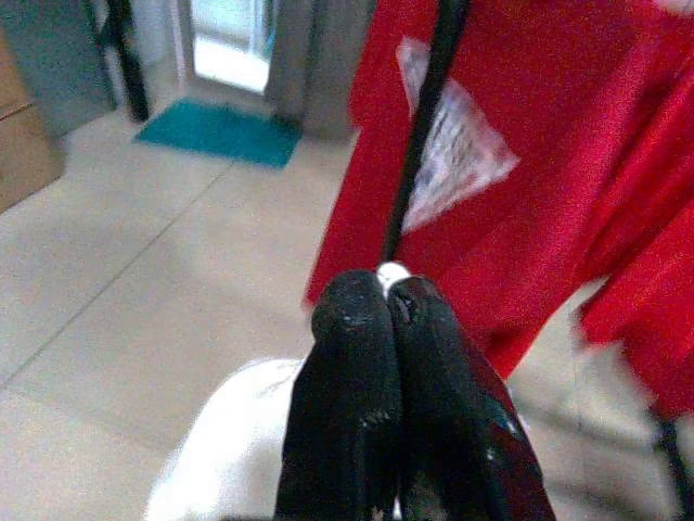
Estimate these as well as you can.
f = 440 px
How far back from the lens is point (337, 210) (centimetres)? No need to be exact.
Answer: 70cm.
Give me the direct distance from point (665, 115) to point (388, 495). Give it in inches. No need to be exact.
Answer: 16in.
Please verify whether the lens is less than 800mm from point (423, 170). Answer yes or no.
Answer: Yes.
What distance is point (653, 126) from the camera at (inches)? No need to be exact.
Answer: 14in.
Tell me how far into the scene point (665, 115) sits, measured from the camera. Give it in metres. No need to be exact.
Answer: 0.35m.
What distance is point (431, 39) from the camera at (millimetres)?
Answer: 456mm.
